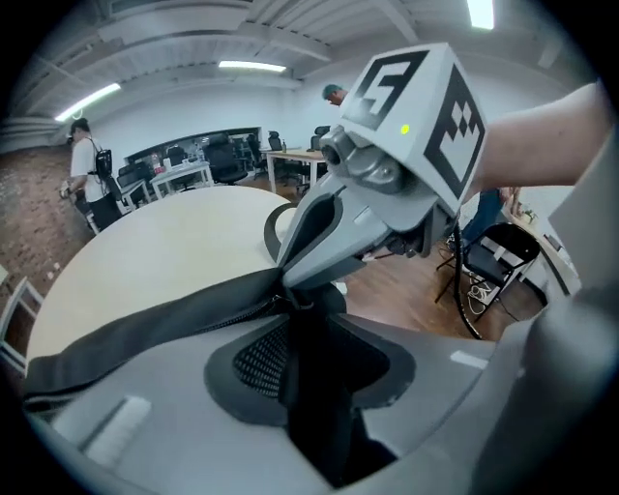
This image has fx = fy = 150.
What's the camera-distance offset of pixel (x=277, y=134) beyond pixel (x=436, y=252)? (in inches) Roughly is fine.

about 55 inches

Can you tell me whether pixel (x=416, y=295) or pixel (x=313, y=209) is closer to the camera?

pixel (x=313, y=209)

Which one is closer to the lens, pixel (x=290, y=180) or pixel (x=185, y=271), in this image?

pixel (x=185, y=271)

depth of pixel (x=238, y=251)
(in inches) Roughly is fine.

about 9 inches

